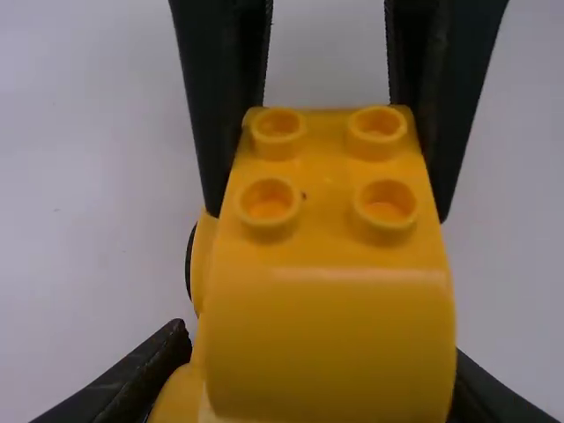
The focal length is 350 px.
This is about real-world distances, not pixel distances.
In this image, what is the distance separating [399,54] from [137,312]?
0.343 ft

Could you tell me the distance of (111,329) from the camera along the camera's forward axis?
10.5cm

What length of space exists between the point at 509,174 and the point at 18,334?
0.595 feet

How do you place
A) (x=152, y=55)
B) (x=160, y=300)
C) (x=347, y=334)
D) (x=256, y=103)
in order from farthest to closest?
(x=152, y=55)
(x=160, y=300)
(x=256, y=103)
(x=347, y=334)

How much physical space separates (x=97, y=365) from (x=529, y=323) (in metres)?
0.130

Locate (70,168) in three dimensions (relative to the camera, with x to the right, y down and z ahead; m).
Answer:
(-0.091, -0.019, 0.142)

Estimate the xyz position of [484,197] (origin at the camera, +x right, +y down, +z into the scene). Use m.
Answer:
(0.074, -0.006, 0.130)

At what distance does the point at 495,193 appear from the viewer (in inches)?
5.14

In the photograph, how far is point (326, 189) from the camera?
0.053 meters

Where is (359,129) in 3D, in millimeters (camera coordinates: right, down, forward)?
(12, -15, 59)

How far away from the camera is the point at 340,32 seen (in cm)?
19.5

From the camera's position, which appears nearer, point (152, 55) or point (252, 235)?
point (252, 235)

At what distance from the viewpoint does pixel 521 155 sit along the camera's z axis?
14.1 centimetres

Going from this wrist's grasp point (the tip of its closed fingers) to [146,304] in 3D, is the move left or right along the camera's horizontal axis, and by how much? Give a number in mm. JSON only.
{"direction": "left", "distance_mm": 46}

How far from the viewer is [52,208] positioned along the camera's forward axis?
0.131m

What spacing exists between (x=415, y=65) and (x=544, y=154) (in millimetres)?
100

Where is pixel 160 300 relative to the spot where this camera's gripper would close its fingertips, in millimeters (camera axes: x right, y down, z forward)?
(-42, -7, 15)

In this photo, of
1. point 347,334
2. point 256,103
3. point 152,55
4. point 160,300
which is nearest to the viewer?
point 347,334

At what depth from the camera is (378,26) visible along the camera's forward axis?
19.7 cm

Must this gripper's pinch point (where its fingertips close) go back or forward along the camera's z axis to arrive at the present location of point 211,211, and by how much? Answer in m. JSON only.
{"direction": "back", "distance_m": 0.033}

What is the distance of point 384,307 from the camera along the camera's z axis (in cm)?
4.4

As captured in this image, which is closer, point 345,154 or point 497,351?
point 345,154

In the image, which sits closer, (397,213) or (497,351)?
(397,213)

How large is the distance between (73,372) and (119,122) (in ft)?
0.352

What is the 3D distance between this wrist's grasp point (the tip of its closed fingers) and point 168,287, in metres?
0.045

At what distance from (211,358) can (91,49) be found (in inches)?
8.22

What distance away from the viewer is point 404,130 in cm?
5.7
